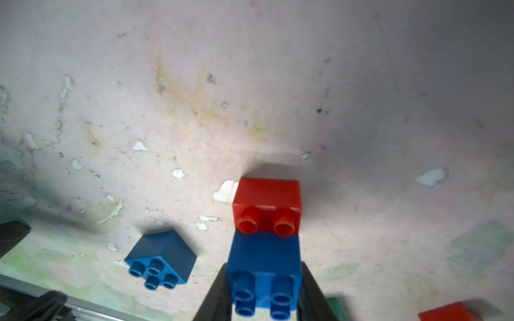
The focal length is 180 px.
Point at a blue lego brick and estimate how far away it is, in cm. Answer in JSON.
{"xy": [161, 259], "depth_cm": 11.5}
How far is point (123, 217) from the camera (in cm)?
13.0
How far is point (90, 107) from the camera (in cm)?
8.9
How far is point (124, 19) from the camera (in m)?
0.07
